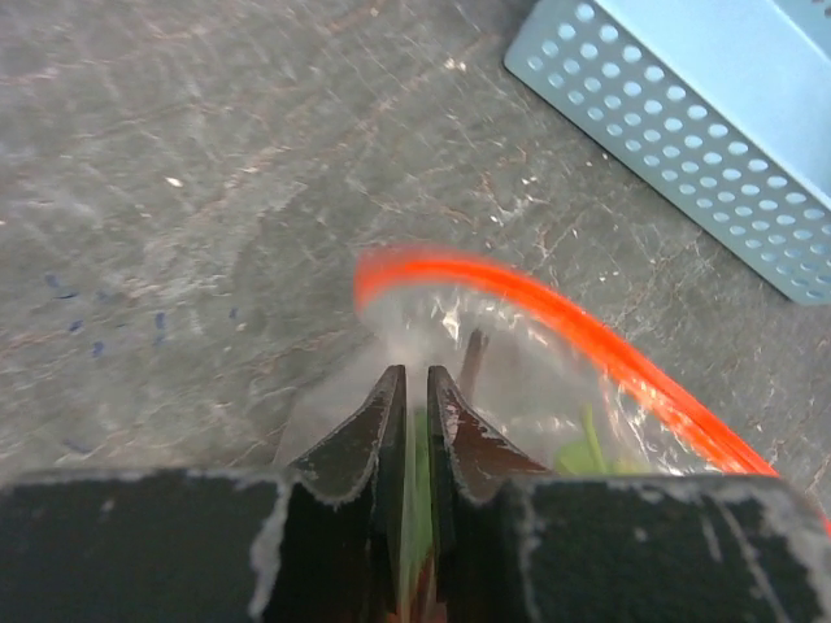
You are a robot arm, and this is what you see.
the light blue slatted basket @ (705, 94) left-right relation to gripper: right
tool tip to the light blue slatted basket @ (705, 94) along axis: 0.146 m
